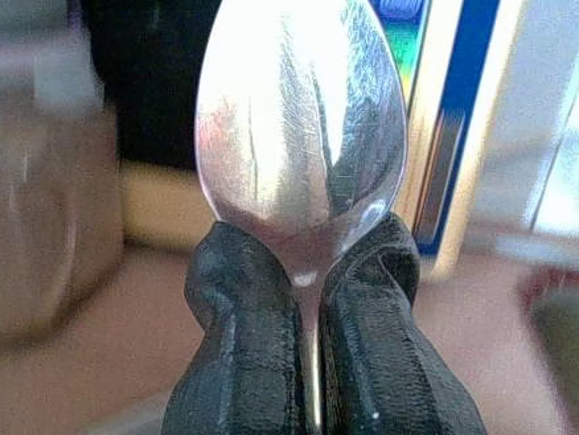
Question: Tell me the distance between the camera and the surface at (94, 62). Report lengths in centimeters. No need to be exact. Number only.
Answer: 30

Question: Under 72 centimetres from the camera, the surface at (150, 192)?
Answer: Yes

Question: What's the camera depth reading for the surface at (578, 311) in centimeters? No need to be exact. Number only.
Answer: 40

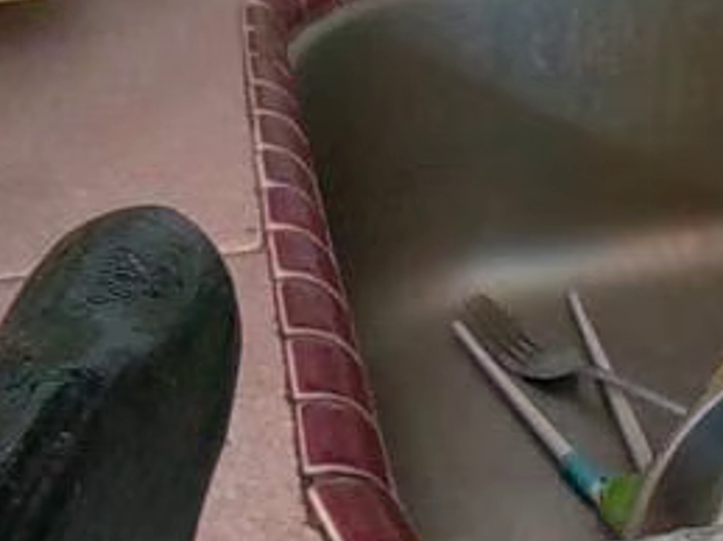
Question: Tell me the distance between the camera and the surface at (478, 40). Report lengths in centimeters. No need to be exact. Number only.
Answer: 42

Question: Under 50 centimetres from the camera, the surface at (185, 185)?
Answer: Yes

Question: What's the camera depth reading for the surface at (221, 280) in centimeters? No need to be exact. Number only.
Answer: 10

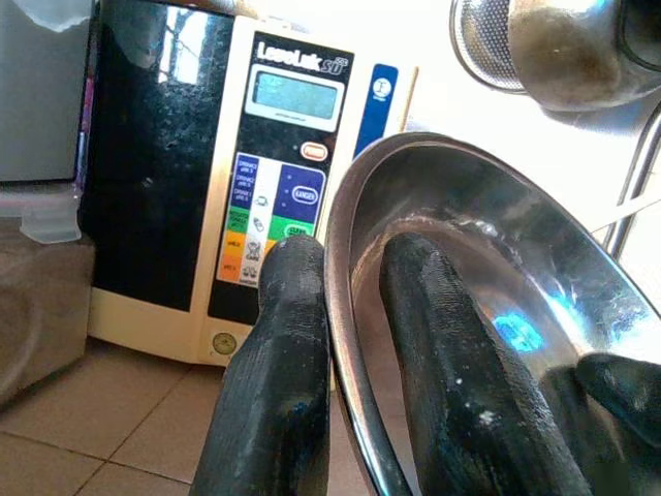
Question: Tell me the distance between the camera and the surface at (140, 277). Report lengths in centimeters. No need to be exact. Number only.
Answer: 32

Question: Under 10 centimetres from the camera, the surface at (414, 343)?
Answer: Yes

Question: What's the camera depth reading for the surface at (407, 381) in centimeters? No need to be exact. Number only.
Answer: 7

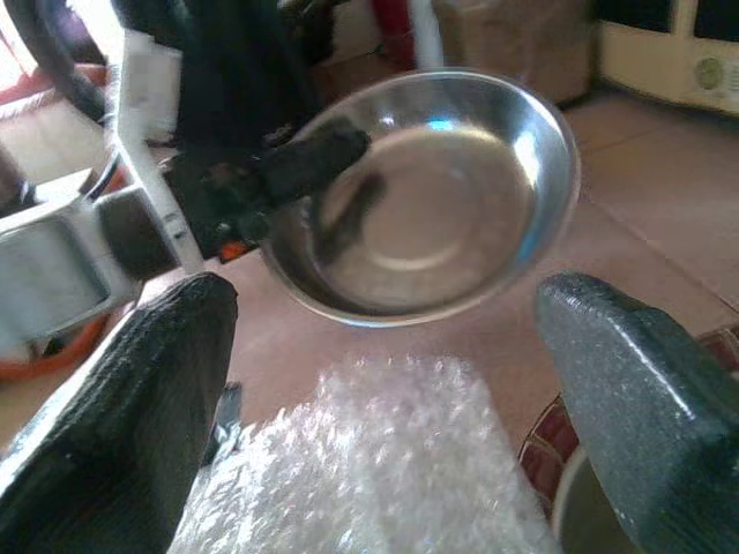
Question: Tell me the distance between the camera and the surface at (692, 111). Report lengths in centimeters. No need to be exact. Number only.
Answer: 35

Question: Under 14 centimetres from the camera, the surface at (216, 224)?
Answer: No

Question: What's the camera depth reading for the surface at (580, 381) in centimeters? No need to be exact. Number only.
Answer: 8

